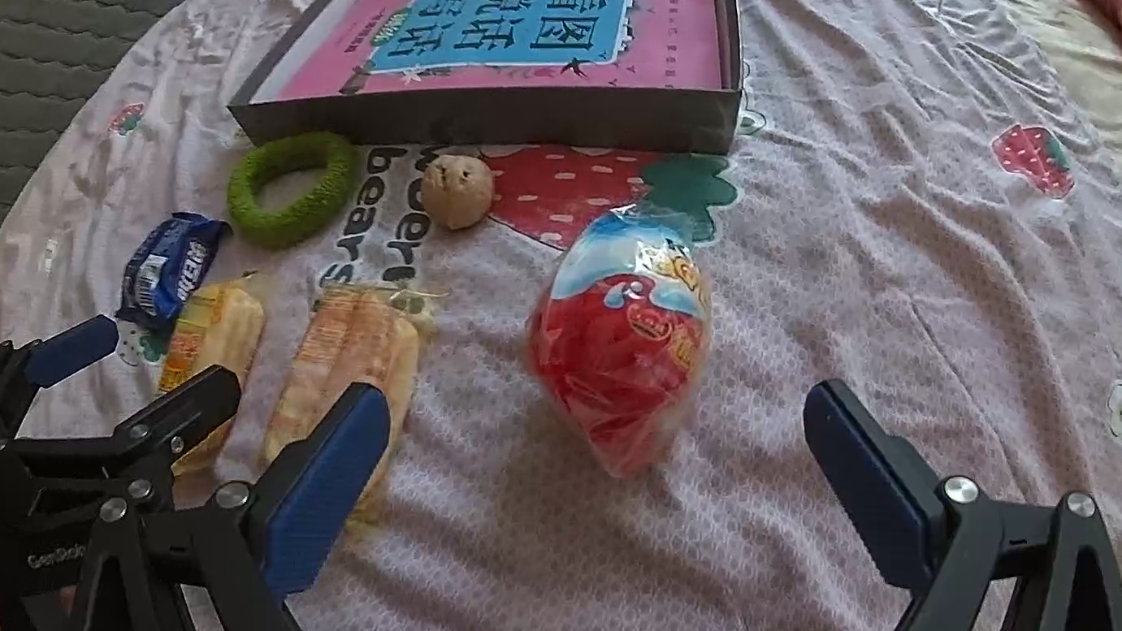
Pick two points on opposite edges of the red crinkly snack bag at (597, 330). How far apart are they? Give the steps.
True size ≈ 4.4 cm
Endpoints: (534, 309), (700, 364)
Size in pixels = √((700 - 534)² + (364 - 309)²) = 175 px
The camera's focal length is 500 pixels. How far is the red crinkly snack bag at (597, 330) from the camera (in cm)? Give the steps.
Distance from the camera = focal length × true size / size in pixels = 500 × 4.4 / 175 = 12.6 cm
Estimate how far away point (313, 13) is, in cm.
30.7
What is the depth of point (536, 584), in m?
0.12
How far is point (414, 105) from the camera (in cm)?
22.9
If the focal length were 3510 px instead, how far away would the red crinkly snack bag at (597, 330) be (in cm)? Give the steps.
Distance from the camera = focal length × true size / size in pixels = 3510 × 4.4 / 175 = 88.3 cm
